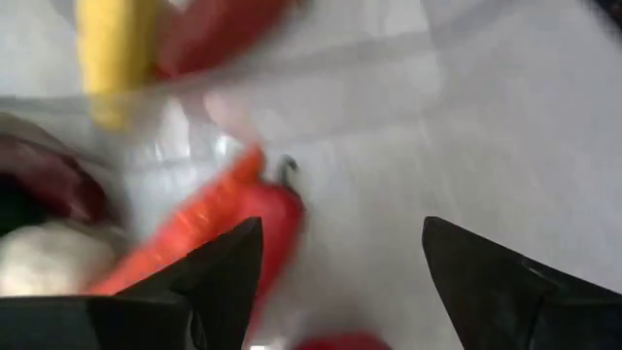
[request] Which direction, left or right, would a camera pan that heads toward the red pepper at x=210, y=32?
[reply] left
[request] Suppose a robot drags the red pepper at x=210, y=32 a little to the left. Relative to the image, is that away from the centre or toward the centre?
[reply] away from the centre
